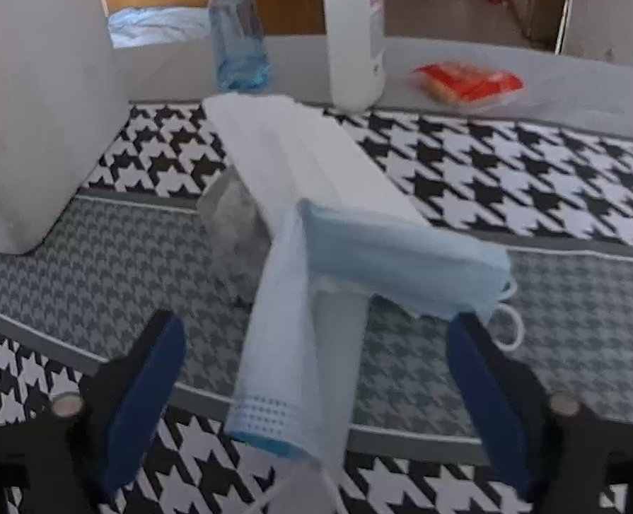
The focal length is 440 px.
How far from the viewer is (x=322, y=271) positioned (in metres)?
0.18

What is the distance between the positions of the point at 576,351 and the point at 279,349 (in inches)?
5.25

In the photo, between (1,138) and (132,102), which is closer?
(1,138)

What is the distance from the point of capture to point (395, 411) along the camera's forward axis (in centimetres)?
16.1

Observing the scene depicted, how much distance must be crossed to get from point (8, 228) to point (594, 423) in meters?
0.28

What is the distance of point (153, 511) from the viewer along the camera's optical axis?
13.6cm

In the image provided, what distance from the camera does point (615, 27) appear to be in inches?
41.62

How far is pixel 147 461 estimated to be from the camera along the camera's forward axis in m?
0.15

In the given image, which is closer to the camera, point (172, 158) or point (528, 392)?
point (528, 392)

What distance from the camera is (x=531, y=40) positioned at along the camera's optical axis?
2.25 metres

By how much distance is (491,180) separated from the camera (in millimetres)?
247

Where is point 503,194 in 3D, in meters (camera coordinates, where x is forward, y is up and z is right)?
(0.238, 0.035, 0.111)

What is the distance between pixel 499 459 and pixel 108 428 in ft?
0.25

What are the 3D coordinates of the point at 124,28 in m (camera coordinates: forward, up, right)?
(1.228, 0.765, -0.665)

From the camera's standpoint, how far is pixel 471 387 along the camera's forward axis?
94 mm

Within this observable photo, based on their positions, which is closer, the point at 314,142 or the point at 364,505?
the point at 364,505

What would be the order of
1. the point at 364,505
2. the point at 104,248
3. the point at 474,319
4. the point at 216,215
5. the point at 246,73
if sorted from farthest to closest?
the point at 246,73
the point at 104,248
the point at 216,215
the point at 364,505
the point at 474,319

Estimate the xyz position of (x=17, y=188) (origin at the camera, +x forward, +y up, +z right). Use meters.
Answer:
(0.210, 0.035, -0.177)

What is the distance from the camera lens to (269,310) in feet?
0.44

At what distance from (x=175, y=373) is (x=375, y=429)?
87mm

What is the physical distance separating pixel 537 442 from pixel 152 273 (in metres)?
0.20

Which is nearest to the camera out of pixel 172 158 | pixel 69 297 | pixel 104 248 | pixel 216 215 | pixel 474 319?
pixel 474 319

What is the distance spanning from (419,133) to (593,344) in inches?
7.17
